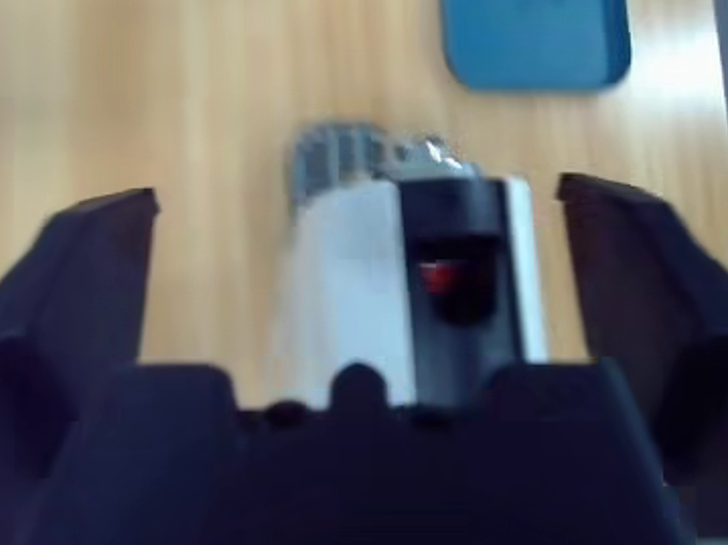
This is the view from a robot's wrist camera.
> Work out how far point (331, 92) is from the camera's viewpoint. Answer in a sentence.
In this image, the depth of point (331, 92) is roughly 45.3 cm.
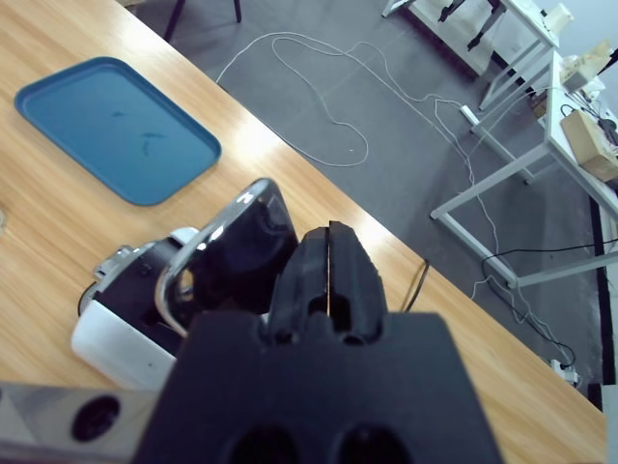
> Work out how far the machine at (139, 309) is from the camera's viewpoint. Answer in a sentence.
In this image, the depth of the machine at (139, 309) is roughly 15.1 cm.
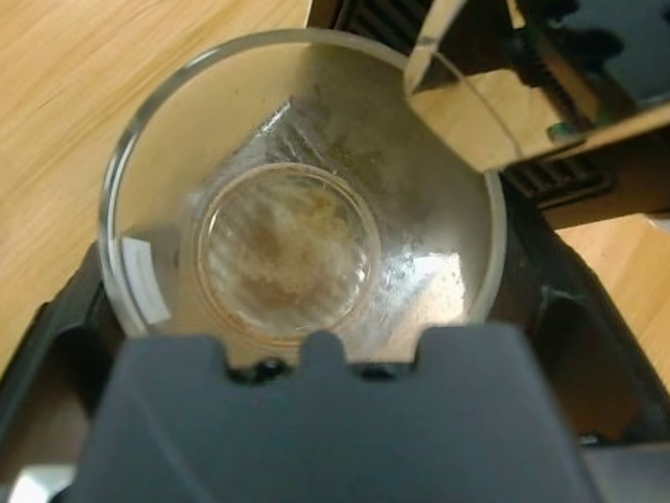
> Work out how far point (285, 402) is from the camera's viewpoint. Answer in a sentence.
In this image, the depth of point (285, 402) is roughly 4.9 cm.
